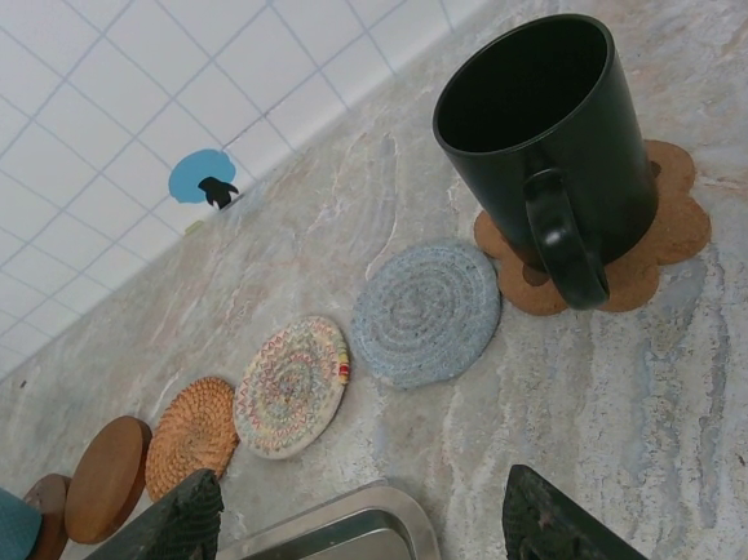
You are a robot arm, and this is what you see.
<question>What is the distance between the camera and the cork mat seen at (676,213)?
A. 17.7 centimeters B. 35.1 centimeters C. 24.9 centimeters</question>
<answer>C</answer>
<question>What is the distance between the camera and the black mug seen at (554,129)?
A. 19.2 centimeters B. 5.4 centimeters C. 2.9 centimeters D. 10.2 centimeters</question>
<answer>A</answer>
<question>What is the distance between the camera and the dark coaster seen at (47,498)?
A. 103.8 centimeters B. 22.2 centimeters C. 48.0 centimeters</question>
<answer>C</answer>
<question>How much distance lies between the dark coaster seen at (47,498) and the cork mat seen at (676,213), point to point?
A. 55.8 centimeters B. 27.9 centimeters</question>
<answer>A</answer>
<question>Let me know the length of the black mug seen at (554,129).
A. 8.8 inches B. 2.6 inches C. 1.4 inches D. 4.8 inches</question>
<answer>D</answer>
